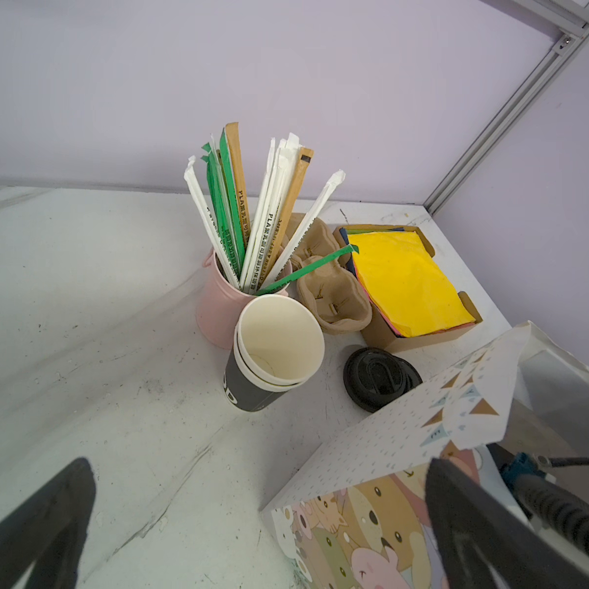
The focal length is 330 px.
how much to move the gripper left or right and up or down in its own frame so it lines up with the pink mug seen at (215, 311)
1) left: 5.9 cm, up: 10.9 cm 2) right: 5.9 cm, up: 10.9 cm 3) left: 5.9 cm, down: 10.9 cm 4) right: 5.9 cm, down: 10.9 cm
3)
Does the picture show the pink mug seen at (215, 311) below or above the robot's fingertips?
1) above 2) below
1)
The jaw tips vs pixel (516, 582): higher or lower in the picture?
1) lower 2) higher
2)
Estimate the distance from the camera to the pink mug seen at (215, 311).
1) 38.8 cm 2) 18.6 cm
1)
